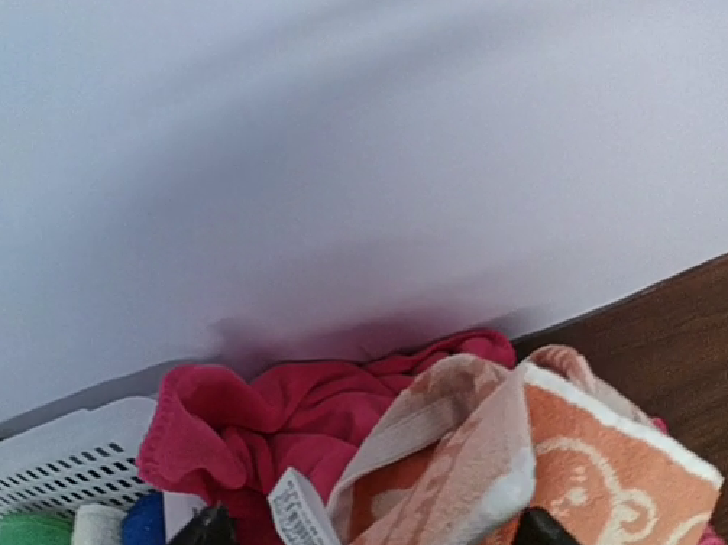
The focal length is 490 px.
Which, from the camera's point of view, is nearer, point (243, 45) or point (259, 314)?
point (243, 45)

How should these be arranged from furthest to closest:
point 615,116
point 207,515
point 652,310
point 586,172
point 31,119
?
1. point 652,310
2. point 586,172
3. point 615,116
4. point 31,119
5. point 207,515

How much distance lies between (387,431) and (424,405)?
0.02 m

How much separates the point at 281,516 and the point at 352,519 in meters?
0.07

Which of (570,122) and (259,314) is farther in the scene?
(259,314)

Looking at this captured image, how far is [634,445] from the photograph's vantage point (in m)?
0.14

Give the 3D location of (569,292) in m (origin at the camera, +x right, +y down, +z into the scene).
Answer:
(0.113, 0.011, 0.251)

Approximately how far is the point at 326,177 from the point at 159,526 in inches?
7.14

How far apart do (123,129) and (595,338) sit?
253mm

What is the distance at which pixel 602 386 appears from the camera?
17.6 cm

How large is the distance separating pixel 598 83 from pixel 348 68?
0.09 m

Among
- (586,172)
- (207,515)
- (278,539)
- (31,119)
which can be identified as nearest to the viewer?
(207,515)

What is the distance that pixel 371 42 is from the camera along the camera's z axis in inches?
5.47

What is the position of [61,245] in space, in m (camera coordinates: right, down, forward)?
(-0.124, -0.012, 0.174)

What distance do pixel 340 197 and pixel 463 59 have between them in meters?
0.07

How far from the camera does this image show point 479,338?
25.5 centimetres

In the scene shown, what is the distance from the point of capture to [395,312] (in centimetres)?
24.0

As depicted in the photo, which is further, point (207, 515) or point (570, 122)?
point (570, 122)

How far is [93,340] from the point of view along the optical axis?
220mm

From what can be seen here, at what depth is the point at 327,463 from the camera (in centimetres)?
20.3

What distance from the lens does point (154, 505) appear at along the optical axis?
0.21 meters

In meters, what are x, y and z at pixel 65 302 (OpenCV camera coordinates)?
(-0.139, 0.013, 0.198)

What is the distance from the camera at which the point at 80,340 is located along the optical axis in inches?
8.63
